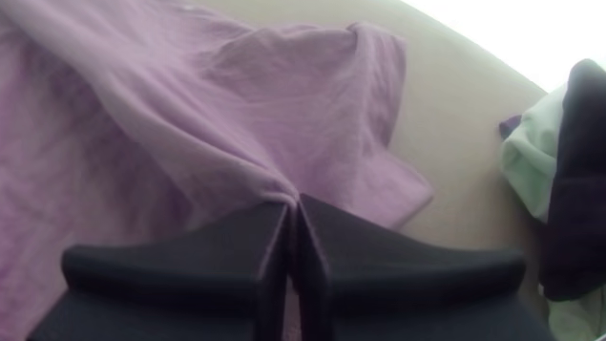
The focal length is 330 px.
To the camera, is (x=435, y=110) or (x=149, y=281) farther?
(x=435, y=110)

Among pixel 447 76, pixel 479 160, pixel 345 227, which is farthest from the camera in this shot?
pixel 447 76

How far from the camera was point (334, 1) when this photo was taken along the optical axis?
264mm

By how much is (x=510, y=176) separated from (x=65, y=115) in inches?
10.65

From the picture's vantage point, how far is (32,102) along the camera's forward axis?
130mm

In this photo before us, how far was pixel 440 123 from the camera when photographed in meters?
0.212

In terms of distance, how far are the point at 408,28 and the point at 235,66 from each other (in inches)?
7.61

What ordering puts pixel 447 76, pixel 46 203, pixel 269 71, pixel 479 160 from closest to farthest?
pixel 46 203, pixel 269 71, pixel 479 160, pixel 447 76

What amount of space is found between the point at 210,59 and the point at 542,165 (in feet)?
0.688

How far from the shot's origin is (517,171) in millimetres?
185

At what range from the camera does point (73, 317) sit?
35 mm

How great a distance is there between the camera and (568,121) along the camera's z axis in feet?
0.488

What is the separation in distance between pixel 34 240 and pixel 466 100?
294mm

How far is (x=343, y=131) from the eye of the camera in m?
0.150

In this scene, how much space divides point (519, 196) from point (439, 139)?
73 mm

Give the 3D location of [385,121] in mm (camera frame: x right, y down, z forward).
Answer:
(42, -24, 163)

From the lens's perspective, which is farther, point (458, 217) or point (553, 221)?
point (458, 217)

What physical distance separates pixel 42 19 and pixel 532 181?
0.333 metres

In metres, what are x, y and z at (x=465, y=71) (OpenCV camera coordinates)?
(0.148, -0.085, 0.262)

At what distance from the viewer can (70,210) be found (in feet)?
0.382

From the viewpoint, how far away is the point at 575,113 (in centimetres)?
14.5

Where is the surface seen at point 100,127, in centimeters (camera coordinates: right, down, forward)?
(-9.9, -1.8, 13.8)

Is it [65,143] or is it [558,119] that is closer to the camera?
[65,143]
